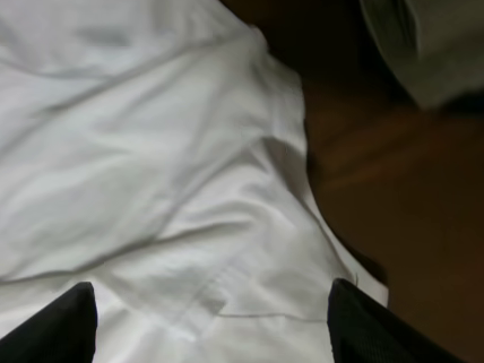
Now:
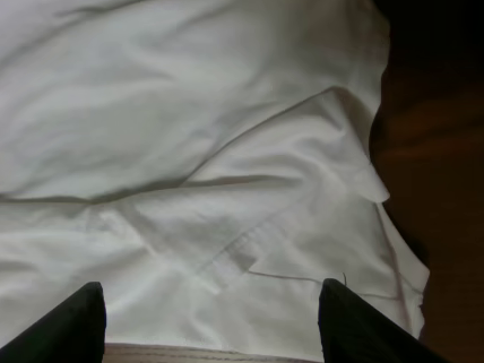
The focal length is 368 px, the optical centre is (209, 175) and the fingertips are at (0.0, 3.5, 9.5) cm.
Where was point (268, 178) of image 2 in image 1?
[223, 225]
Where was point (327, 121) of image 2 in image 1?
[257, 168]
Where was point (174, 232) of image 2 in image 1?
[148, 288]
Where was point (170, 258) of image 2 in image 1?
[147, 313]
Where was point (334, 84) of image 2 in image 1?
[260, 134]
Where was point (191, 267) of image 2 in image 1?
[166, 319]
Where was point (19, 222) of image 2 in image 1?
[15, 301]
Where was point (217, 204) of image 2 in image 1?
[182, 256]
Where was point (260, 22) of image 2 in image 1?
[192, 94]
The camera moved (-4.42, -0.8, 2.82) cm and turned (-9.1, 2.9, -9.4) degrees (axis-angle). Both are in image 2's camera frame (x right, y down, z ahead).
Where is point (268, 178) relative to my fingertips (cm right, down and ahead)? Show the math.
In image 1: (223, 225)
Lens distortion: small
Corrected for the turn = (223, 225) rotated by (9.1, -2.9, 9.4) degrees = (201, 167)
Disparity in x = 201 − 268 = -67 px
Pixels from centre = 201 − 209 = -8 px
Depth = (focal length × move right − pixels from centre × move ahead) ÷ disparity = (368 × (-4.42) − (-8) × 2.82) ÷ (-67) = (-1626.56 − (-22.56)) ÷ (-67) = -1604 ÷ (-67) = 23.9 cm
Right of the camera = (x − centre x) × depth ÷ focal length = (268 − 209) × 23.9 ÷ 368 = 3.8 cm
Down from the camera = (y − centre y) × depth ÷ focal length = (178 − 175) × 23.9 ÷ 368 = 0.2 cm
From the fingertips = (right, down, depth) − fingertips = (3.8, 0.2, 23.9) − (0.0, 3.5, 9.5) = (3.8, -3.3, 14.4) cm
Between the fingers? no
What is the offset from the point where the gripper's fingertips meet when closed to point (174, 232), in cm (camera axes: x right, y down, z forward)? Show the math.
In image 1: (148, 288)
Lens distortion: small
Corrected for the turn = (148, 288) rotated by (9.1, -2.9, 9.4) degrees = (118, 215)
Disparity in x = 118 − 174 = -56 px
Pixels from centre = 118 − 209 = -91 px
Depth = (focal length × move right − pixels from centre × move ahead) ÷ disparity = (368 × (-4.42) − (-91) × 2.82) ÷ (-56) = (-1626.56 − (-256.62)) ÷ (-56) = -1369.94 ÷ (-56) = 24.5 cm
Right of the camera = (x − centre x) × depth ÷ focal length = (174 − 209) × 24.5 ÷ 368 = -2.3 cm
Down from the camera = (y − centre y) × depth ÷ focal length = (232 − 175) × 24.5 ÷ 368 = 3.8 cm
From the fingertips = (right, down, depth) − fingertips = (-2.3, 3.8, 24.5) − (0.0, 3.5, 9.5) = (-2.3, 0.3, 15.0) cm
Between the fingers? no
